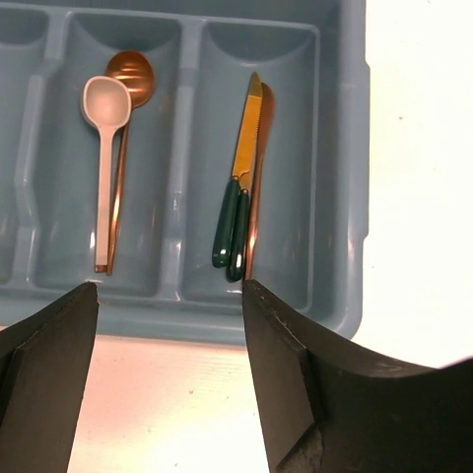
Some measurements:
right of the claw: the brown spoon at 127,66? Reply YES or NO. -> NO
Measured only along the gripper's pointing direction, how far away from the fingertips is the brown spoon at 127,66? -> About 10.6 inches
